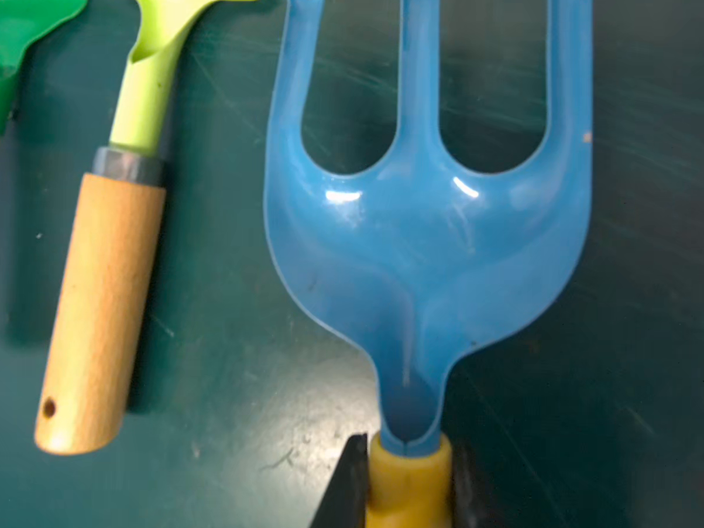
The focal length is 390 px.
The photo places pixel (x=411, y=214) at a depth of 9.3 cm.
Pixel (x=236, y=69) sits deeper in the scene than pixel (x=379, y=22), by 2.0 cm.
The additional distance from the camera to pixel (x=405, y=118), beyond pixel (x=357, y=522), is 3.4 cm.
